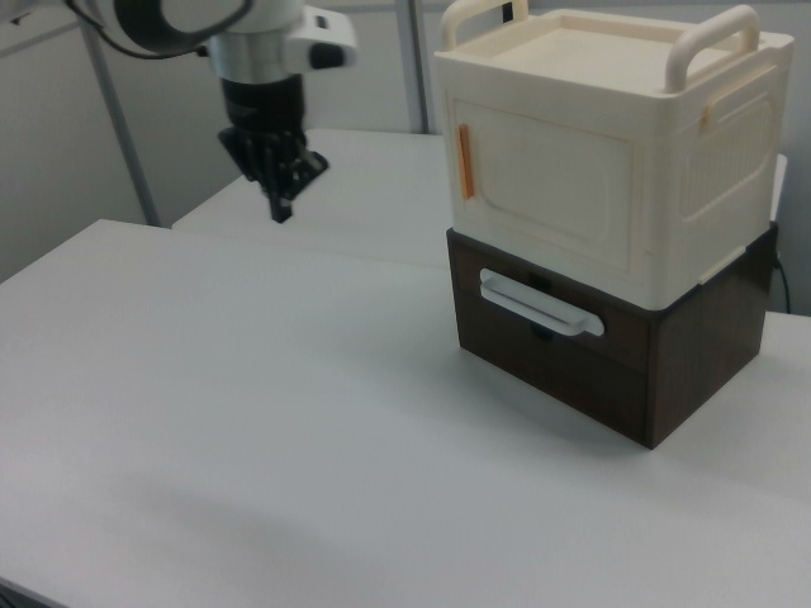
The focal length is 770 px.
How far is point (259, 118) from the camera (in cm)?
70.2
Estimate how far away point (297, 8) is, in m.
0.66
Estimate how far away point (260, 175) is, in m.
0.79
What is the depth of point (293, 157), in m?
0.74
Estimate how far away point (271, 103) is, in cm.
69.4
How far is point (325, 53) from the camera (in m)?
0.67
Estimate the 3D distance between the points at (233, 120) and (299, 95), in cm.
6.6
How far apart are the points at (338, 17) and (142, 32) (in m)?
0.21
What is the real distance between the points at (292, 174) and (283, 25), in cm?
17.5
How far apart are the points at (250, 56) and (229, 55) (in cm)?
1.8
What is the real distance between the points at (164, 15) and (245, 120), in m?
0.16
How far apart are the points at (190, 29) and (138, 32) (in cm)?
3.7
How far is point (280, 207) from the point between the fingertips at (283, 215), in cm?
2.3
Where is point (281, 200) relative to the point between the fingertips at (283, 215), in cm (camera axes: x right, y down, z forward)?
0.3, -1.3, -2.9
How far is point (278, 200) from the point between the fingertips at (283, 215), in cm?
3.3
